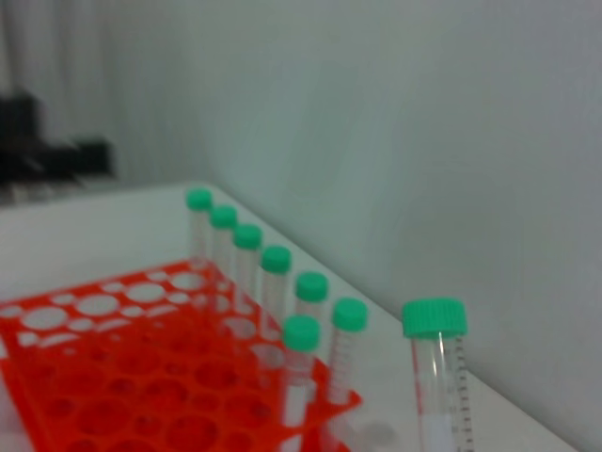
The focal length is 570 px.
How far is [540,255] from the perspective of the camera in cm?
42.6

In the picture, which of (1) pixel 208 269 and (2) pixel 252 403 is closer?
(2) pixel 252 403

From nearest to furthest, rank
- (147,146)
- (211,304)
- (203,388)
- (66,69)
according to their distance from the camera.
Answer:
(203,388) < (211,304) < (147,146) < (66,69)

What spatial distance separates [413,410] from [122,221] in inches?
15.52

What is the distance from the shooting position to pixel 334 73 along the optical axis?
55.4 centimetres

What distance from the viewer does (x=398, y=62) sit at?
491mm

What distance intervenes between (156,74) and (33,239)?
0.332 m

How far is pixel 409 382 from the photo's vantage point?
0.468 meters

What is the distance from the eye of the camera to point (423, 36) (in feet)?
1.528

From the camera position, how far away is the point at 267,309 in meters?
0.399

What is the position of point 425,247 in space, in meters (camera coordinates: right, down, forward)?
(0.106, 0.018, 0.512)

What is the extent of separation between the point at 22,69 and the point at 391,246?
1111mm

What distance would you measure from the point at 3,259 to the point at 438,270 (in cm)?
41.4

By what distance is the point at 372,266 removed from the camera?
0.572 meters

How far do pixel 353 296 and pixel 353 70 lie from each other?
0.221 meters

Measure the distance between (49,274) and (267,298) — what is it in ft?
0.863

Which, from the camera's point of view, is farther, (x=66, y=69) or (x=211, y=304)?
(x=66, y=69)

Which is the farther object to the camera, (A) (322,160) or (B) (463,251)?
(A) (322,160)

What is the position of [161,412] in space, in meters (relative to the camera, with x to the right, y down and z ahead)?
(-0.087, 0.110, 0.341)

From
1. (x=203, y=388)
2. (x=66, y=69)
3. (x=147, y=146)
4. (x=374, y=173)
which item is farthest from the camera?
(x=66, y=69)

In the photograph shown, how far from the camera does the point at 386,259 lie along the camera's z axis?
0.555 metres

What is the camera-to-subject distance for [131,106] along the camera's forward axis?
2.992 feet

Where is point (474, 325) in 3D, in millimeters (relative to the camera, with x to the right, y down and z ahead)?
(142, 83, 488)
